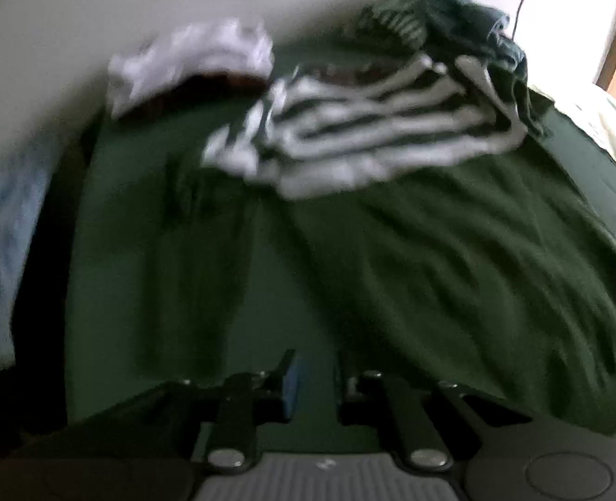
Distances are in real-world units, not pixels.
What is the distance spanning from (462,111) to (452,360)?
36.1 cm

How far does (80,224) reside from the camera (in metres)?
0.34

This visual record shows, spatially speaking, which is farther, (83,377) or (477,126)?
(477,126)

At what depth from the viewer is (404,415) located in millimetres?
71

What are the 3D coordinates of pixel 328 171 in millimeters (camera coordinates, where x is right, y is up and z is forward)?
(21, 83, 354)

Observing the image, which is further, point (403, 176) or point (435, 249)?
point (403, 176)

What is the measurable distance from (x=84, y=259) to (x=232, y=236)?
0.552 feet

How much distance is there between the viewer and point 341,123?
0.42 meters

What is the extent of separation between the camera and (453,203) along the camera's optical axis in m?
0.33

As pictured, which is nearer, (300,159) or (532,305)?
(532,305)

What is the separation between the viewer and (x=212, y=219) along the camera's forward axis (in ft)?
1.08

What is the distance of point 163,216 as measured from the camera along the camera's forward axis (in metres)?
0.34

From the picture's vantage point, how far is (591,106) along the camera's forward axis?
0.81 metres

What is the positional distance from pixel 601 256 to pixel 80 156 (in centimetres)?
91.4

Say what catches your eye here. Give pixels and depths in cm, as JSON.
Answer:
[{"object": "green table cover", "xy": [273, 299], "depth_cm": 27.4}, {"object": "white cloth", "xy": [189, 64], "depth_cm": 42.6}, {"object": "dark green garment", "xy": [458, 267], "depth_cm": 27.9}]

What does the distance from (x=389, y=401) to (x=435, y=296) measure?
0.674 ft

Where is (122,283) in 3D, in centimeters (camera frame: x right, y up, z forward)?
(-17.5, -2.8, 29.0)

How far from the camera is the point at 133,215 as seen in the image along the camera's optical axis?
1.127ft
